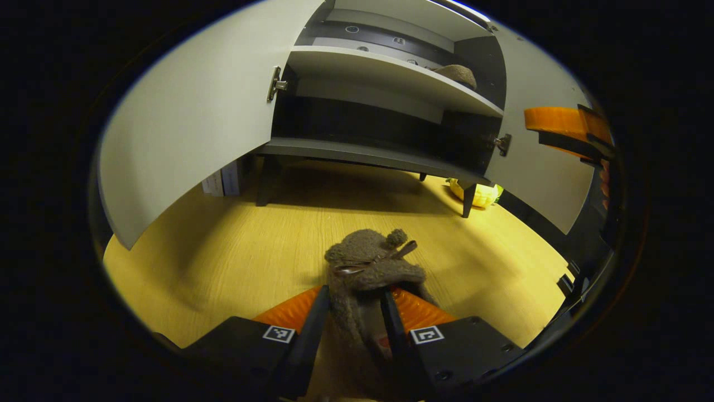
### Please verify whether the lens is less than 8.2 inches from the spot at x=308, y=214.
yes

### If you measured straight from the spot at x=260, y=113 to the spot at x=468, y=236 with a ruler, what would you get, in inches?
7.1 inches

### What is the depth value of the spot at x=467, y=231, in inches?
5.5 inches

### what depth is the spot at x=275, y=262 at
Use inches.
3.1 inches

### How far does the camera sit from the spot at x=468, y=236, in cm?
13.2 centimetres

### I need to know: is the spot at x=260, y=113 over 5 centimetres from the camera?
yes

